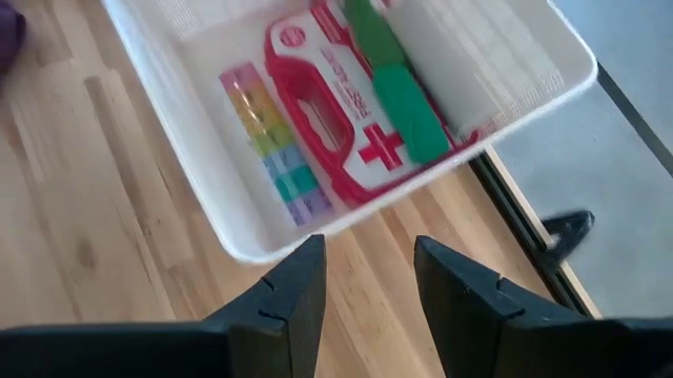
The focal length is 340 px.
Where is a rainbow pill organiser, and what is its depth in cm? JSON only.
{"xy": [267, 137], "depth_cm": 42.9}
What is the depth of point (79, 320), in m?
0.374
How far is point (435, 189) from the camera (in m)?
0.440
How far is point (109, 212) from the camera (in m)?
0.408
